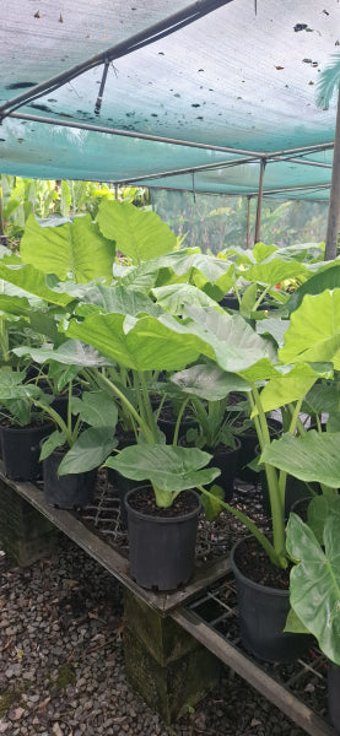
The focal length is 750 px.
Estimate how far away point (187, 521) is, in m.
2.175
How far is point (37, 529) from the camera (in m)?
3.186
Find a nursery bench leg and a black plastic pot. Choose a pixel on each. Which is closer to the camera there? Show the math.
Nursery bench leg: at (165, 661), depth ≈ 227.8 cm
Black plastic pot: at (265, 618), depth ≈ 197.7 cm
Compare the depths: 197.7 < 227.8
Closer to the camera: black plastic pot
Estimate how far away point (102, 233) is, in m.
2.575
